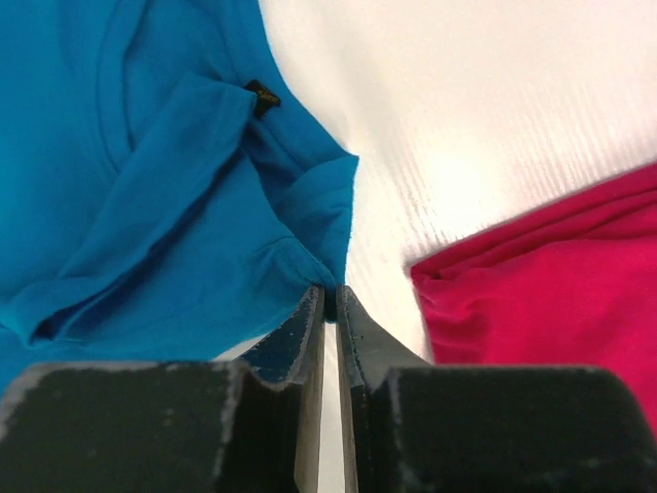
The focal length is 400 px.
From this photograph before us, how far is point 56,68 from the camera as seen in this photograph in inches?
8.52

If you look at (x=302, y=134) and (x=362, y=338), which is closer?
(x=362, y=338)

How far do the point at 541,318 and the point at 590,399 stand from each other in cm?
19.4

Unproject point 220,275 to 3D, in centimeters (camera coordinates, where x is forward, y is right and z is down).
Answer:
(21.8, -6.1, 1.4)

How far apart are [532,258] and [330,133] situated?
0.403 feet

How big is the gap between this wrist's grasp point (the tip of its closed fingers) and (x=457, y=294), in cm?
8.0

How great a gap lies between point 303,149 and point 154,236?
0.306ft

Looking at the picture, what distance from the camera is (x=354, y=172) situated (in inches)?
8.23

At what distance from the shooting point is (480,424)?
0.03m

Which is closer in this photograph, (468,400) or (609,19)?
(468,400)

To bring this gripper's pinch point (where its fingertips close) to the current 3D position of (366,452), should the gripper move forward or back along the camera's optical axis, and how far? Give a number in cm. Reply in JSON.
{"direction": "back", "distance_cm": 9.0}

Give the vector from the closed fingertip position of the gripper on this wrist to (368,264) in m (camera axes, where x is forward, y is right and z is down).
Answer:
(0.083, 0.021, -0.008)

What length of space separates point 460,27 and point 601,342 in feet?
0.59

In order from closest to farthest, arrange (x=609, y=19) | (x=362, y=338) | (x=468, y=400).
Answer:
1. (x=468, y=400)
2. (x=362, y=338)
3. (x=609, y=19)

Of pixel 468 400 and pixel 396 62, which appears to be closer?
pixel 468 400

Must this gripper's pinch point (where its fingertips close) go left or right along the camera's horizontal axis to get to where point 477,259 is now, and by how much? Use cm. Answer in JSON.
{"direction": "right", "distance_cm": 7.8}

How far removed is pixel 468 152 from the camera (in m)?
0.22

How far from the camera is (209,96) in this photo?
20.8 cm

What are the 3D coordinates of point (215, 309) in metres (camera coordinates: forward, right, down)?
(0.218, -0.064, 0.033)

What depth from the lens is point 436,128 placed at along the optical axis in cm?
21.6

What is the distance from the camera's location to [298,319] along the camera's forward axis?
10.7 cm

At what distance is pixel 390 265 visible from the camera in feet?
0.76

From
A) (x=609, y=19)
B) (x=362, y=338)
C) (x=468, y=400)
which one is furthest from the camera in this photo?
(x=609, y=19)

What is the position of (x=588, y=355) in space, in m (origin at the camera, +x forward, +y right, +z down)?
(0.209, 0.135, 0.056)

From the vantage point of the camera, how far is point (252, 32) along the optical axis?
0.21 m

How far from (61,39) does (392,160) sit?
19.0cm

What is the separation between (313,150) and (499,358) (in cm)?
14.5
